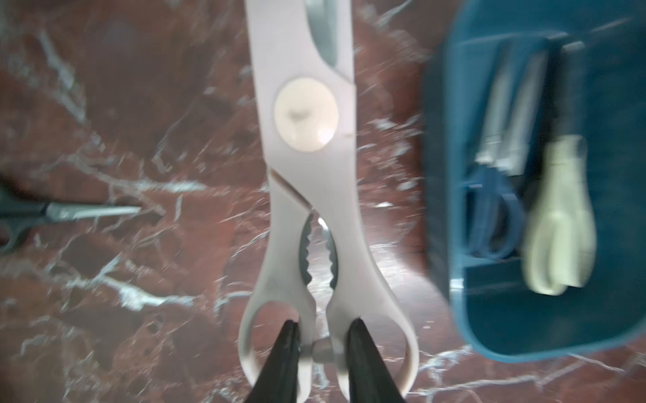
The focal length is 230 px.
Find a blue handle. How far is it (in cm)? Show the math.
Pixel: (492, 189)
Endpoints: (495, 168), (497, 259)
Apparent size = √((497 − 495)² + (259 − 168)²) = 91 px
Actual size ≈ 7.0 cm
Distance = focal length × actual size ÷ apparent size = 230 × 7.0 ÷ 91 = 17.7 cm
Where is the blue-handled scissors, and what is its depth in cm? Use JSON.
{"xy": [501, 157], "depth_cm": 18.4}
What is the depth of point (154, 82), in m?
0.185
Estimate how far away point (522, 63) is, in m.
0.193
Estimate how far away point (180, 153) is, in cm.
19.5
